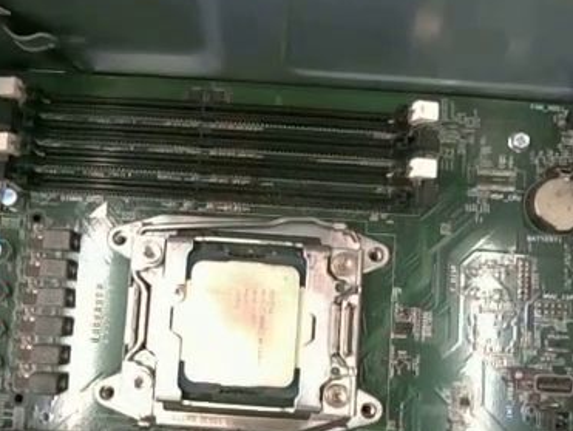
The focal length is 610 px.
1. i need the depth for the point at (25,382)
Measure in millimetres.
It's 215 millimetres away.
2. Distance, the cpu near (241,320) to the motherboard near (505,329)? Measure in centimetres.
Just about 9.8 centimetres.
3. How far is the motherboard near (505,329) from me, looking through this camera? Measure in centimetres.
Looks like 22.8 centimetres.
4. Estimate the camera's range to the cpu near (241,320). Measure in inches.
Its depth is about 8.5 inches.
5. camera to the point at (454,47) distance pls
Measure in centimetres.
The point at (454,47) sits about 20.9 centimetres away.
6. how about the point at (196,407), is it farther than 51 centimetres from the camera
No.
